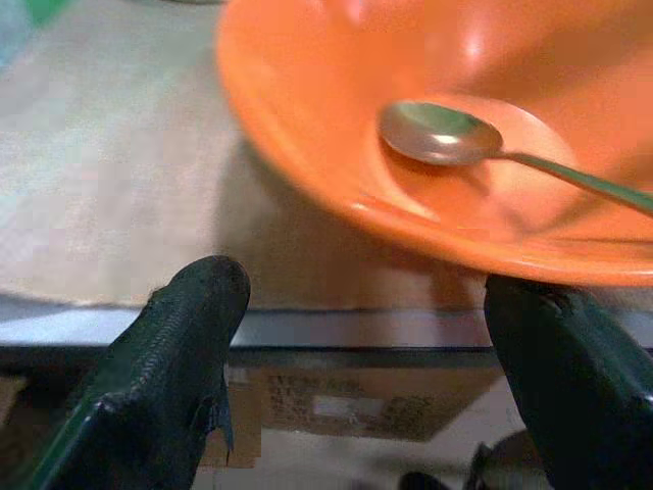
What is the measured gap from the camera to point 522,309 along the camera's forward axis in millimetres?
82

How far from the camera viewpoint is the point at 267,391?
0.574m

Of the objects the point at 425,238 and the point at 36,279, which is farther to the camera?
the point at 36,279

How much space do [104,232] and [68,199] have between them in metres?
0.022

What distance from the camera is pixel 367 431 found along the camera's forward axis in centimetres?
68.7

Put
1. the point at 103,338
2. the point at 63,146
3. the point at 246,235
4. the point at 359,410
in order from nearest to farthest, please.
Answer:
the point at 103,338 < the point at 246,235 < the point at 63,146 < the point at 359,410

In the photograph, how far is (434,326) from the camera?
0.124 metres

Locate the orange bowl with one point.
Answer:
[347, 112]

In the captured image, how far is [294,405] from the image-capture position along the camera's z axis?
0.619 meters

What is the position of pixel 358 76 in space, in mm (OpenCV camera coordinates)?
(11, -67, 165)

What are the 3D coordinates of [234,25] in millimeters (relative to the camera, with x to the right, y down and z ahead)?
(-28, -64, 119)

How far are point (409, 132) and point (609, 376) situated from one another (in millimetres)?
114

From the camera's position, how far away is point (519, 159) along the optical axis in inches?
5.72

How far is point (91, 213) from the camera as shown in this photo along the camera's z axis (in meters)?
0.143

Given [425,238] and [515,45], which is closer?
[425,238]

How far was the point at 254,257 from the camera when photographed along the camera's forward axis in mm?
135
